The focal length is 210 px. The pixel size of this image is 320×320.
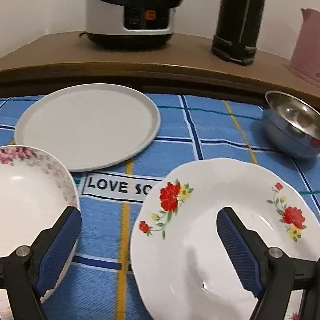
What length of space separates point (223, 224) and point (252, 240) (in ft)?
0.087

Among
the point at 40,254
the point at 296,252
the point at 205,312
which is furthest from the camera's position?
the point at 296,252

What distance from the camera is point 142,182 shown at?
20.5 cm

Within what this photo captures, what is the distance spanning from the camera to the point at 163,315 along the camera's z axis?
0.097 meters

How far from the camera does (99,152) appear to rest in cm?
22.3

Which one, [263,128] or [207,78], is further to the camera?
[207,78]

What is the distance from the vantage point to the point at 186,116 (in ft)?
0.972

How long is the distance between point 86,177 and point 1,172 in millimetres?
98

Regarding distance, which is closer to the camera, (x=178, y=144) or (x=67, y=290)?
(x=67, y=290)

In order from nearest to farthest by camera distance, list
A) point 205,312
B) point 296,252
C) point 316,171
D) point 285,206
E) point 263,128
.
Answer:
point 205,312
point 296,252
point 285,206
point 316,171
point 263,128

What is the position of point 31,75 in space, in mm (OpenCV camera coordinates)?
(-248, -165, 319)

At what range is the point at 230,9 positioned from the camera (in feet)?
1.121

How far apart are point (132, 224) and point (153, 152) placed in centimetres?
9.4

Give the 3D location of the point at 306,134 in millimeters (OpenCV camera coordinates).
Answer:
(184, -30, 209)

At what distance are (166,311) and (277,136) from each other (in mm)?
244

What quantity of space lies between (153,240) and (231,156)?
0.154 meters

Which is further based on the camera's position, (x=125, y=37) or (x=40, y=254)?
(x=125, y=37)

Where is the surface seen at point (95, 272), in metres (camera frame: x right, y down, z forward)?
(-0.048, 0.086, 0.134)

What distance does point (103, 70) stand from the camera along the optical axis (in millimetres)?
329

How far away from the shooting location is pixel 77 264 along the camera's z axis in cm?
13.5

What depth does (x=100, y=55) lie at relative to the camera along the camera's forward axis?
35.4cm

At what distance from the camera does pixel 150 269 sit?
12.1 centimetres

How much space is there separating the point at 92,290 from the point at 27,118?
0.249m
